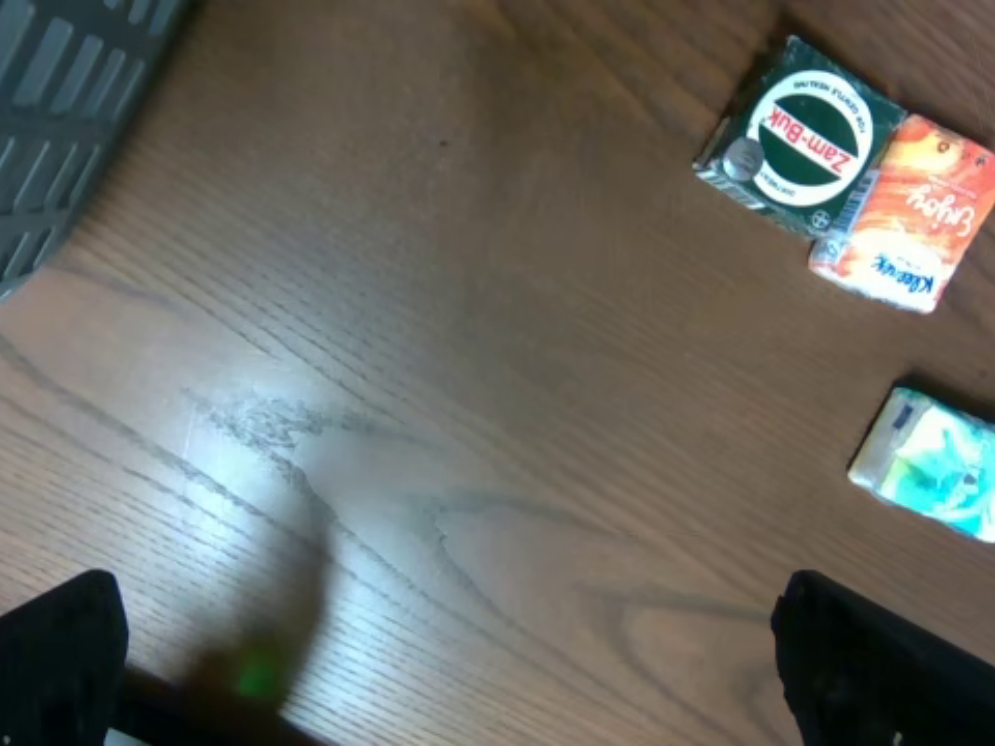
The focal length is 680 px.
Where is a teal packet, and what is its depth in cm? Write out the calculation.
Pixel: (944, 465)
Endpoints: (929, 516), (971, 417)
Apparent size = √((971 - 929)² + (516 - 417)²) = 108 px
True size ≈ 5.1 cm
Distance from the camera = focal length × true size / apparent size = 680 × 5.1 / 108 = 32.1 cm
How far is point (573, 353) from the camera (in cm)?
33.0
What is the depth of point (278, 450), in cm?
33.7
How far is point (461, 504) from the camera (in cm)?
34.6
